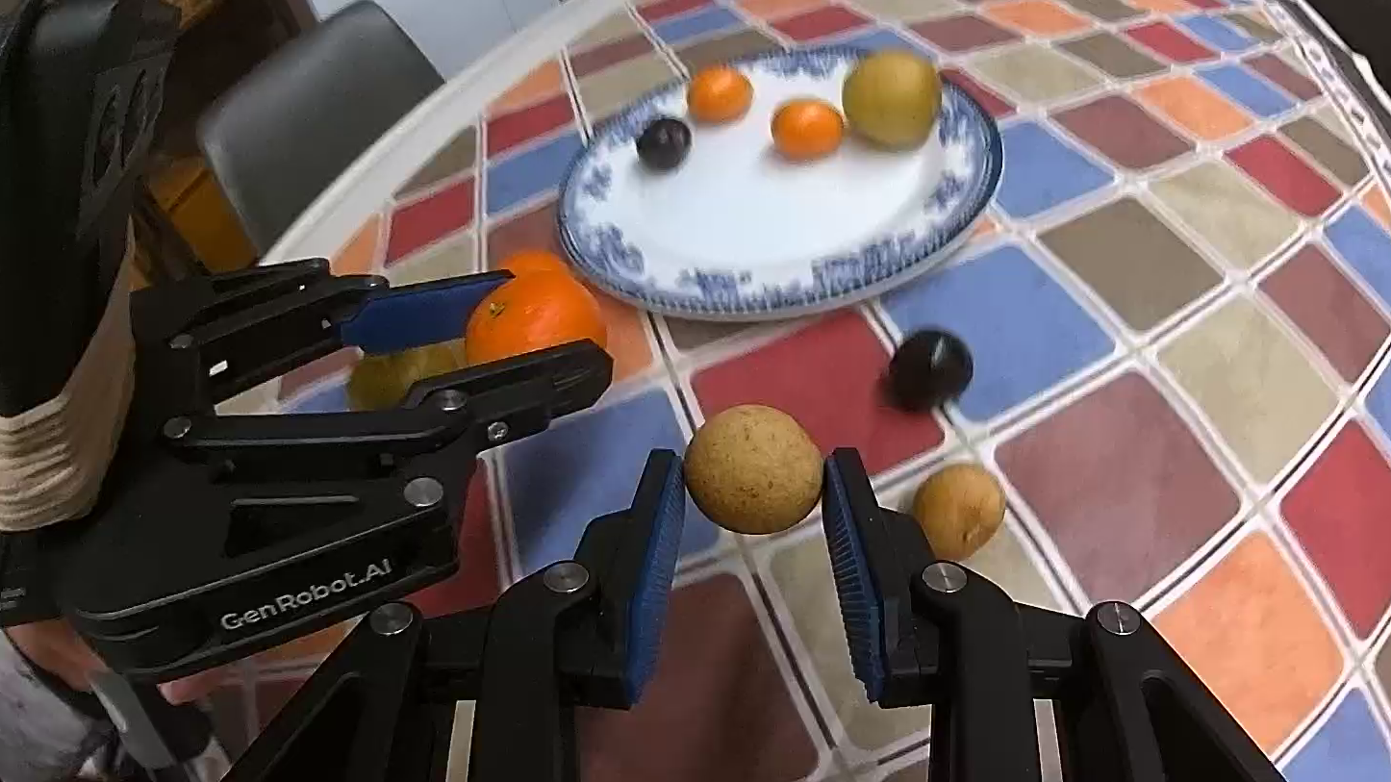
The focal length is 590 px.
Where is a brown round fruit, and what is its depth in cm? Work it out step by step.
Pixel: (751, 466)
Edges: (753, 405), (753, 534)
Span in the image = 534 - 405 = 129 px
Actual span ~ 2.7 cm
Distance from the camera = focal length * actual span / span in the image = 590 * 2.7 / 129 = 12.3 cm
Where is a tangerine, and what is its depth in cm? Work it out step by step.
Pixel: (804, 128)
Edges: (771, 129), (844, 129)
Span in the image = 844 - 771 = 73 px
Actual span ~ 3.4 cm
Distance from the camera = focal length * actual span / span in the image = 590 * 3.4 / 73 = 27.5 cm
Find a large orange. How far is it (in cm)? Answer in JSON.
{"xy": [538, 310], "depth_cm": 14.0}
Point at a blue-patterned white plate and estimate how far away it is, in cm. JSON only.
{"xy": [746, 232], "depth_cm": 25.5}
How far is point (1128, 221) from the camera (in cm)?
22.3
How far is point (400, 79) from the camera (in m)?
0.733
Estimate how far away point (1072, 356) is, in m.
0.187
